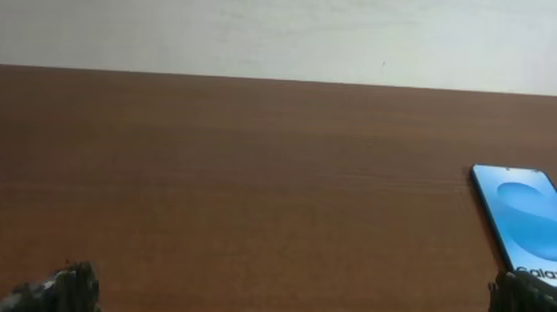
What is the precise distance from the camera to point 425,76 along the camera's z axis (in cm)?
61.5

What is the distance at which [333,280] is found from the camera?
0.319 m

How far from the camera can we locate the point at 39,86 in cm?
57.9

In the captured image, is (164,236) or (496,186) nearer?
(164,236)

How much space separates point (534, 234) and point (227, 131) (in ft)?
1.054

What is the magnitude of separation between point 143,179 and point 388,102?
0.333 m

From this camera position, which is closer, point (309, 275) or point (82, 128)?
point (309, 275)

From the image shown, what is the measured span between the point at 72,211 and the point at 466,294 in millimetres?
319

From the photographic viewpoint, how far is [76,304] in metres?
0.092

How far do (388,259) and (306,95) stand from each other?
0.300 metres

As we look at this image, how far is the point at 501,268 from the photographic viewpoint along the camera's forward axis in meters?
0.333

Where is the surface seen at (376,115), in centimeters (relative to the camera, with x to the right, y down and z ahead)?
(12.4, -5.2, 54.3)

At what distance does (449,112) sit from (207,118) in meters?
0.312

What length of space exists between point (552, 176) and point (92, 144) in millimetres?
484

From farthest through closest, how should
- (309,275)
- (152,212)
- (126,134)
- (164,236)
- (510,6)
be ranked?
(510,6) → (126,134) → (152,212) → (164,236) → (309,275)

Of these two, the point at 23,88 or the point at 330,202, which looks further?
the point at 23,88

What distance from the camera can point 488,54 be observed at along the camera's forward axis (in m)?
0.591

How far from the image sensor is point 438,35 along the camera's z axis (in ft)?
1.907

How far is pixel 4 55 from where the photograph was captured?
2.065 ft

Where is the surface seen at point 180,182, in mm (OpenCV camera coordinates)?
(-91, 24, 413)

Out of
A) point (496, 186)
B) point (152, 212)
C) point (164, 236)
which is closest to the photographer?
point (164, 236)

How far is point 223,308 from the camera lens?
0.974 feet

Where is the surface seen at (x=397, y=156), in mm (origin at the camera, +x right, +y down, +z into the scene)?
(129, 0, 465)
